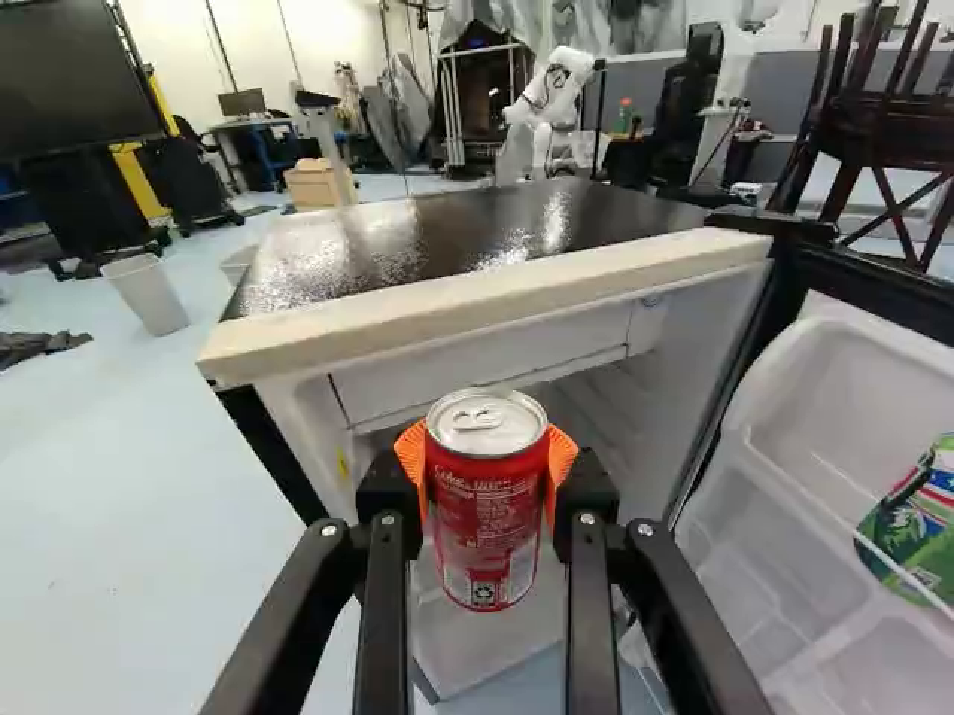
[INFO] the red can depth (from camera): 16.2 cm
[INFO] approx. length of the red can: 11.3 cm
[INFO] the red can - width: 4.7 cm
